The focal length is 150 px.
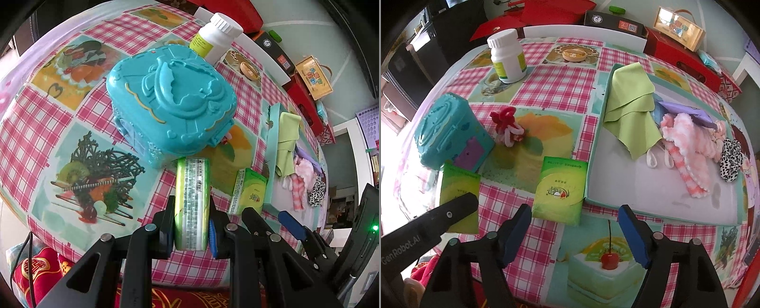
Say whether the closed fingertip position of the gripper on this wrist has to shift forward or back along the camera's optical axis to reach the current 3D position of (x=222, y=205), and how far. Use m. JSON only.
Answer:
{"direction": "forward", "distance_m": 0.045}

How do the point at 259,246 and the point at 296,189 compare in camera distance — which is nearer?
the point at 259,246

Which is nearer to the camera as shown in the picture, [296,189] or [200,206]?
[200,206]

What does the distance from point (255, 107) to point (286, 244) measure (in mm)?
262

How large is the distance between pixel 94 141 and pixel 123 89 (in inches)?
3.49

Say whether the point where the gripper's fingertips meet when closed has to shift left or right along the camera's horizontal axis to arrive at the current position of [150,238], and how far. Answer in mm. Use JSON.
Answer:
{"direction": "left", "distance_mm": 21}

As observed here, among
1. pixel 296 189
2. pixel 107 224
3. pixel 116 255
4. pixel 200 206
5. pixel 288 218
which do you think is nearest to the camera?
pixel 116 255

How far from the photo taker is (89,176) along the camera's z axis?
11.8cm

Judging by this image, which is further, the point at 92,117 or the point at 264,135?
the point at 264,135

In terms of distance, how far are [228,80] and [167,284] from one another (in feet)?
1.093

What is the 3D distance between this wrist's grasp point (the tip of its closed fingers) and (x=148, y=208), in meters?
0.042

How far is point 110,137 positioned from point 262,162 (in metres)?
0.229

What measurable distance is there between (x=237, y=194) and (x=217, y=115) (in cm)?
12.2

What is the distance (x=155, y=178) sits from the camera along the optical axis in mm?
148

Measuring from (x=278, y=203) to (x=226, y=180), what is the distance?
13.2cm

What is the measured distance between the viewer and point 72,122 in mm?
116

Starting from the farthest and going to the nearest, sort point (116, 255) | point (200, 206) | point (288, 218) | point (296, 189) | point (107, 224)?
point (296, 189) → point (288, 218) → point (107, 224) → point (200, 206) → point (116, 255)

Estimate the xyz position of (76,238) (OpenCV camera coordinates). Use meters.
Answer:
(-0.109, 0.073, 0.095)

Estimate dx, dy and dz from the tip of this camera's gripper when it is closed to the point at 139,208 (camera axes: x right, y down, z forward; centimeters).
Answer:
(-4.9, 1.0, 0.2)

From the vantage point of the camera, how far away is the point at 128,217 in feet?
0.411

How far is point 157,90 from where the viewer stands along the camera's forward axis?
7.0 centimetres

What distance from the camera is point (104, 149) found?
130 mm

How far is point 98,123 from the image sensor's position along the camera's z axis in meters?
0.131

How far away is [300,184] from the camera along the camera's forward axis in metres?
0.227

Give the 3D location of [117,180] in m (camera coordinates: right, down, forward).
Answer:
(-0.069, 0.018, 0.130)

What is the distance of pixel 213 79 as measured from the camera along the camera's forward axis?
3.54 inches

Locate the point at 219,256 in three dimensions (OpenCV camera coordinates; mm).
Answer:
(16, 50, 65)
